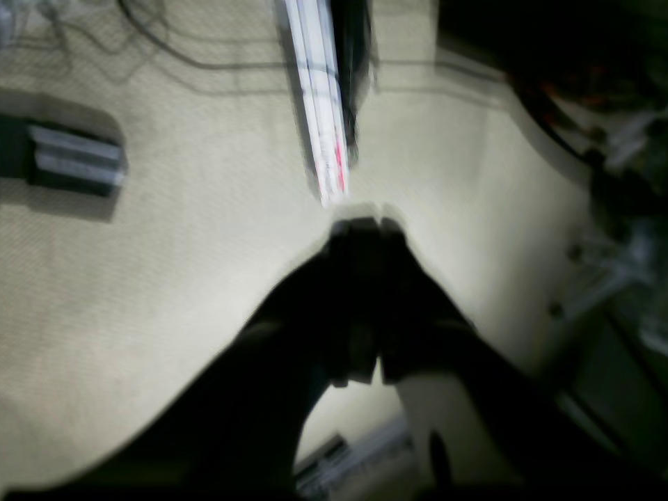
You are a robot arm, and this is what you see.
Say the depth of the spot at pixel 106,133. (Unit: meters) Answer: Around 0.397m
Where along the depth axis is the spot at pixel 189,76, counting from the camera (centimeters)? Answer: Around 39.7cm
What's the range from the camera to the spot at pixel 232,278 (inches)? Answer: Around 21.7in
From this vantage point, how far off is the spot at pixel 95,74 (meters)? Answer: Around 0.367m
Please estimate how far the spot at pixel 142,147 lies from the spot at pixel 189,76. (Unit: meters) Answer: Around 0.090m
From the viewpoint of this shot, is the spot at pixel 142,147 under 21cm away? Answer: No
